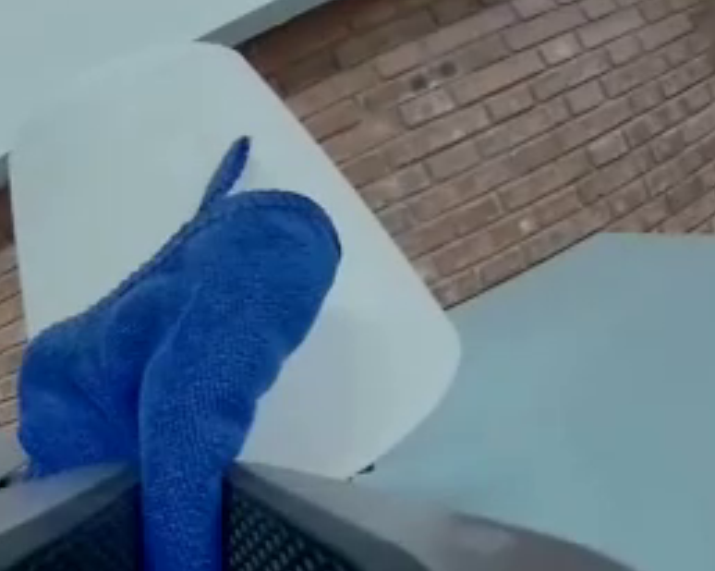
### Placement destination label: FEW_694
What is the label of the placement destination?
The placement destination label is FEW_694.

### So which is further, the spot at (145, 67) or the spot at (466, 347)?
The spot at (466, 347) is the farther one.

### Am I right that the spot at (483, 297) is closer to the camera than the blue cloth near (206, 300), or not? Write 1 for yes and 0 for no.
0

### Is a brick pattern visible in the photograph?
Yes, it is visible.

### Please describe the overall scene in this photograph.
A blue textured cloth is held at the dark gripper in the foreground, in front of a white panel with rounded corners. Behind the panel is a brick-patterned surface, and a smooth, pale bluish surface occupies the right side. The view appears tilted.

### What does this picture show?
The picture shows a gripper with a blue cloth in front of a white, round-cornered panel, with a brick-patterned surface beyond it.

